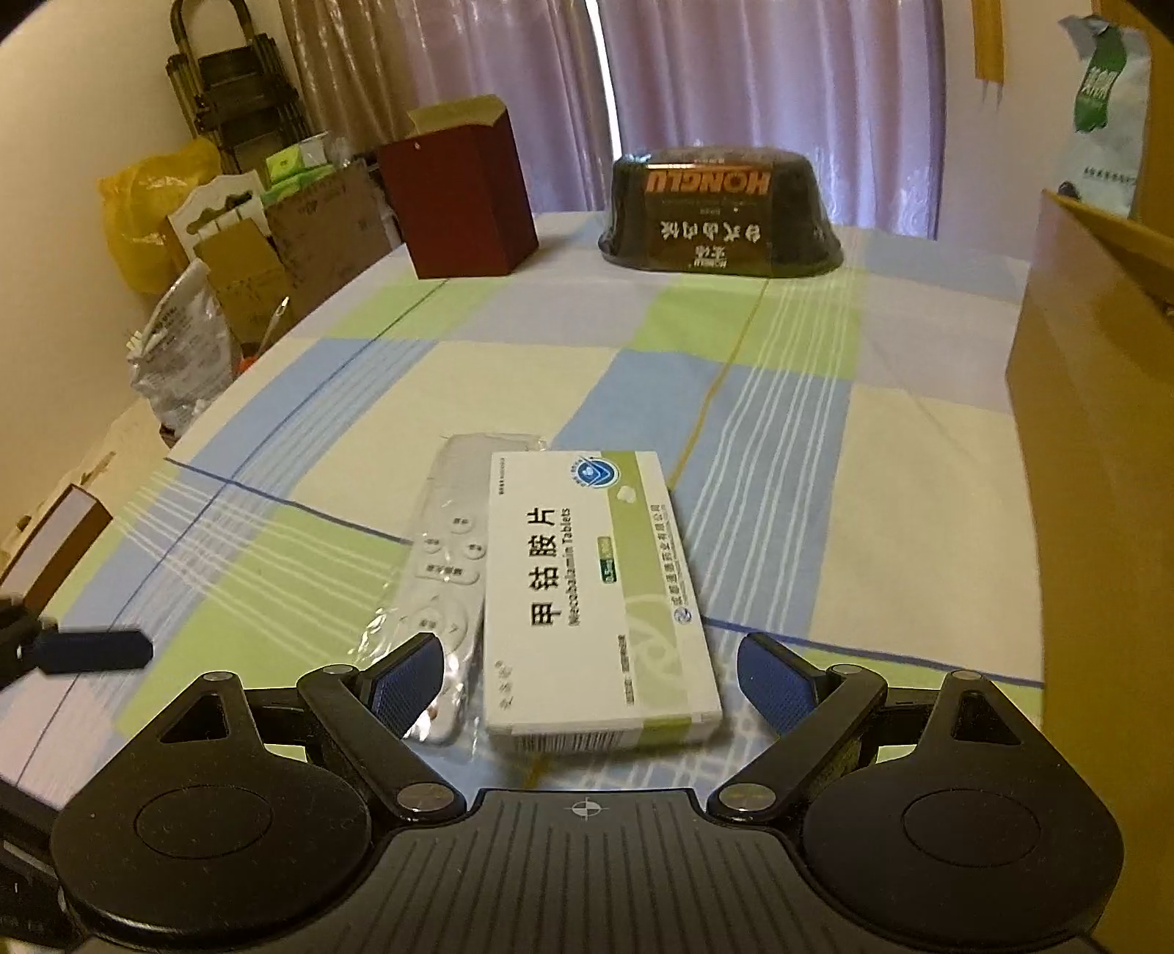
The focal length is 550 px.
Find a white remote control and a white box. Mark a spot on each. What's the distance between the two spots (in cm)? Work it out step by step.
White remote control: pixel (442, 581), depth ≈ 21.5 cm
White box: pixel (596, 654), depth ≈ 16.6 cm
Gap in the image plane ≈ 6.3 cm
Depth gap = 21.5 − 16.6 = 4.9 cm
Straight-line distance = √(gap in the image plane² + depth gap²) = √(6.3² + 4.9²) = 8.0 cm
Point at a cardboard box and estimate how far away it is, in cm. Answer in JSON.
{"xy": [454, 180], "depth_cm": 39.1}
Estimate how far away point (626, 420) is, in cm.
28.8
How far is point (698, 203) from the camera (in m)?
0.367
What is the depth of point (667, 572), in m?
0.187
